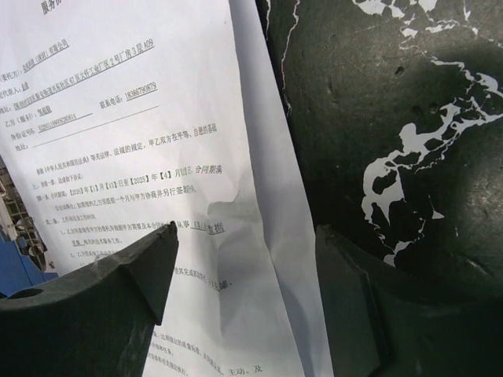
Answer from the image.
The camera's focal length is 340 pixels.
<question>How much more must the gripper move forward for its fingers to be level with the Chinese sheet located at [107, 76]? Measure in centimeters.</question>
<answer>8.3 cm more.</answer>
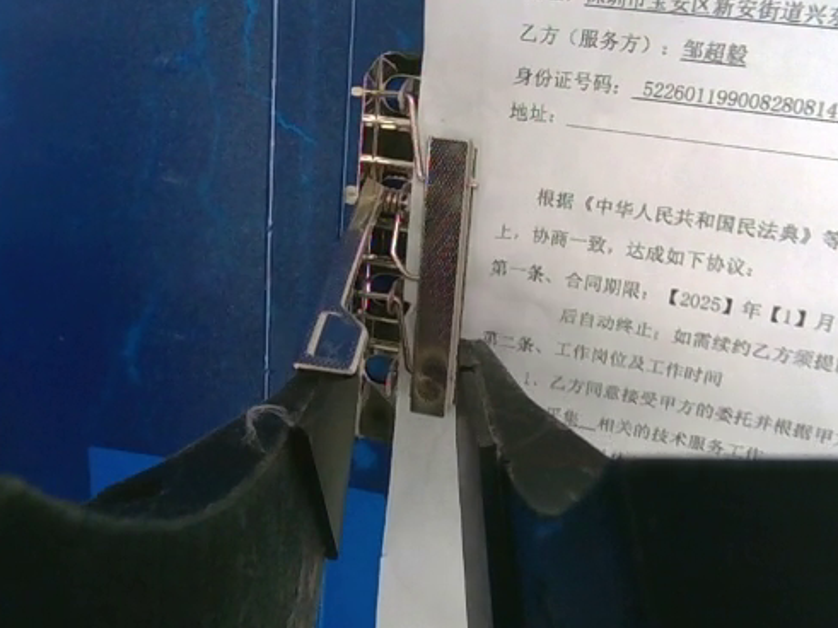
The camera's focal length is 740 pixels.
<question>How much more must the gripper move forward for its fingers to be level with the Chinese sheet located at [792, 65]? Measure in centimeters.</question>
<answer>4.5 cm more.</answer>
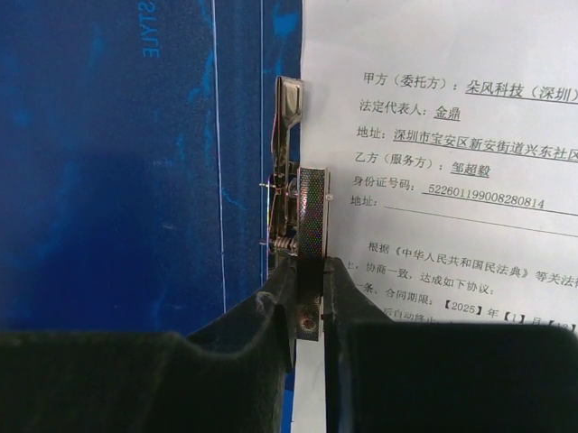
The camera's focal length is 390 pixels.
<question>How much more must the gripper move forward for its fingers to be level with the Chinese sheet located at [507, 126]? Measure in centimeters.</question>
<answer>2.3 cm more.</answer>
